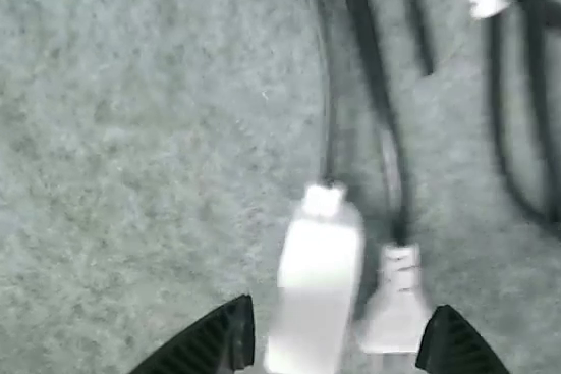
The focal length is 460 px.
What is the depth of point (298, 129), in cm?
13.5
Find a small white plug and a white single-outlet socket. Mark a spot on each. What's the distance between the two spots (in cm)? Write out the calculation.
Small white plug: at (395, 311), depth ≈ 15.4 cm
White single-outlet socket: at (316, 285), depth ≈ 13.0 cm
Offset across the image ≈ 3.0 cm
Depth offset = 15.4 − 13.0 = 2.4 cm
Total distance = √(offset across the image² + depth offset²) = √(3.0² + 2.4²) = 3.8 cm
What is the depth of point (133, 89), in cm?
13.1
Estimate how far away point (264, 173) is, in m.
0.141
